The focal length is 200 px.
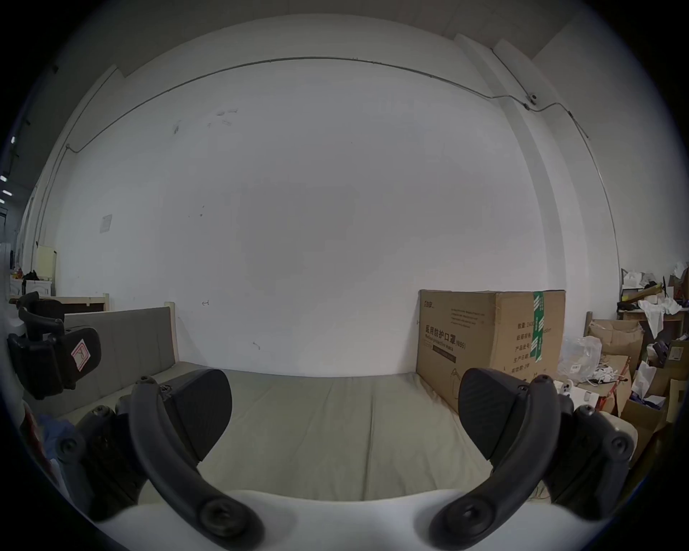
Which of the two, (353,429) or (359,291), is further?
(359,291)

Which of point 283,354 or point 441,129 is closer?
point 283,354

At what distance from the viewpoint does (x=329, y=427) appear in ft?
1.944

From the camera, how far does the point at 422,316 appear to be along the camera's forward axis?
108.4 cm

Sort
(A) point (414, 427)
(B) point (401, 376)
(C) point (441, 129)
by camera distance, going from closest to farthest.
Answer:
(A) point (414, 427)
(B) point (401, 376)
(C) point (441, 129)

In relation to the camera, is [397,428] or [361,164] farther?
[361,164]

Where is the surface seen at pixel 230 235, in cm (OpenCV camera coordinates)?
(-66.1, -23.6, 105.5)

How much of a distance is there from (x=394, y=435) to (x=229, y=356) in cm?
97.3

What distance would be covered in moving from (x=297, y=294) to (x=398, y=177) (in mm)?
930

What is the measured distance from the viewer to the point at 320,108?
1.137 m

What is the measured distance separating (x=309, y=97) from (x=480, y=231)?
159.4 cm

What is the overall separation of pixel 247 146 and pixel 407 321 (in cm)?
151.9

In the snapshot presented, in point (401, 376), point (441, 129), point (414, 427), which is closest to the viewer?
point (414, 427)

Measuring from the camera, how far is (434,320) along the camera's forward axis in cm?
94.7

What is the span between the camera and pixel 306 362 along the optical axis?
3.445 feet

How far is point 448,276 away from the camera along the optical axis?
1.150m

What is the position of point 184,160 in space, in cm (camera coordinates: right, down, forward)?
(-119.1, -86.3, 104.5)

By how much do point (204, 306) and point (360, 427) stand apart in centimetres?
104.2

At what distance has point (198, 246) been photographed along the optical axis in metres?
1.033

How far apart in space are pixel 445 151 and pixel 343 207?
898mm

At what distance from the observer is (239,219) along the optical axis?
41.91 inches

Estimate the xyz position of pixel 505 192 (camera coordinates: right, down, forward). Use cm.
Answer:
(128.3, -66.3, 120.3)

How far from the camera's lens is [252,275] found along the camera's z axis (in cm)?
105.6
